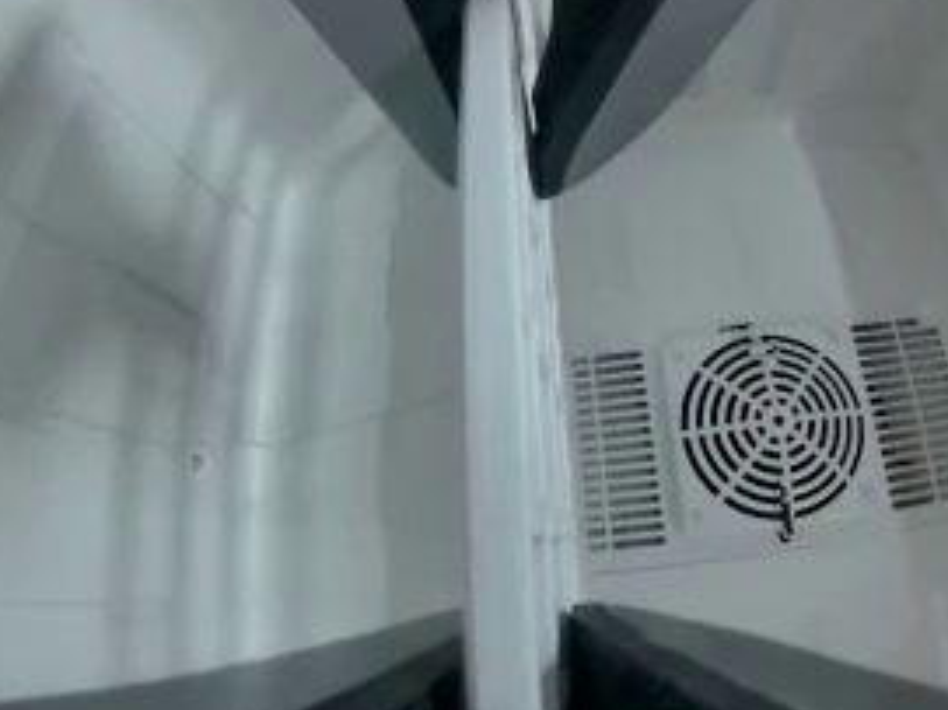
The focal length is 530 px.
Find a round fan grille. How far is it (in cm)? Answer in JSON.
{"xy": [771, 414], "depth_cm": 22.9}
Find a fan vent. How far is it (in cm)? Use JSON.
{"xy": [904, 358], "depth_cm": 23.0}
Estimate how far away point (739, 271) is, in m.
0.25
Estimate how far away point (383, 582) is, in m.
0.23
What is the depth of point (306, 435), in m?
0.25
